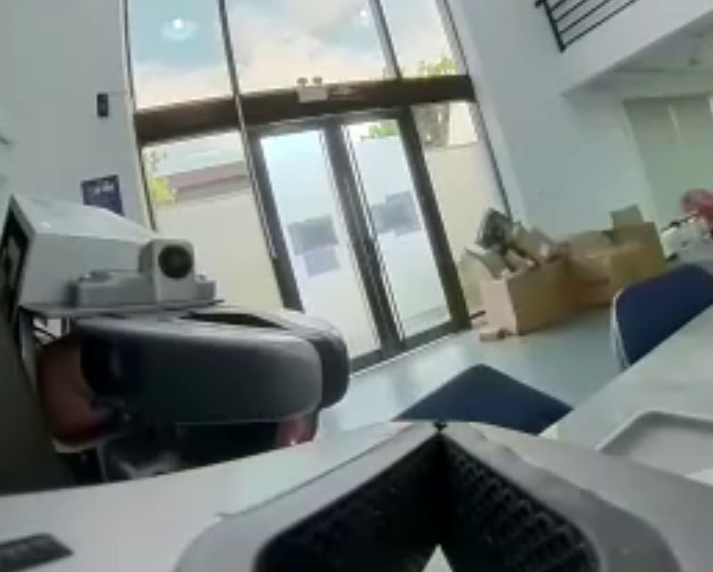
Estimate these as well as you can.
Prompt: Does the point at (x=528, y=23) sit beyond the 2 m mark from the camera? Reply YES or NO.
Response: YES

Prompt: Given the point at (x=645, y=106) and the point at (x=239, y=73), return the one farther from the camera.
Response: point at (x=645, y=106)

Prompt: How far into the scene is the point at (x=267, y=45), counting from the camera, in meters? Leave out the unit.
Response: 3.7

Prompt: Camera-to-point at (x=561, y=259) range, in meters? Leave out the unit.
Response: 3.6

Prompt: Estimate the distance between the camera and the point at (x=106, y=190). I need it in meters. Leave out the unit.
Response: 3.2

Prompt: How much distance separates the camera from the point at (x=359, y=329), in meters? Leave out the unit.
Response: 4.0

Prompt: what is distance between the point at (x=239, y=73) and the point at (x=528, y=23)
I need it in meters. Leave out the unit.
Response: 3.4

